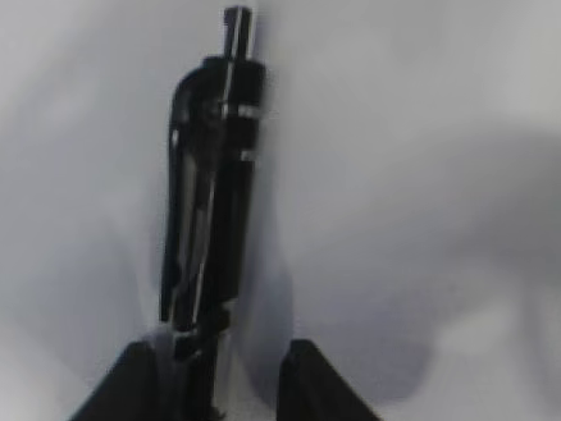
jaw alignment to the black pen @ (211, 254) = left 0 cm and up 2 cm
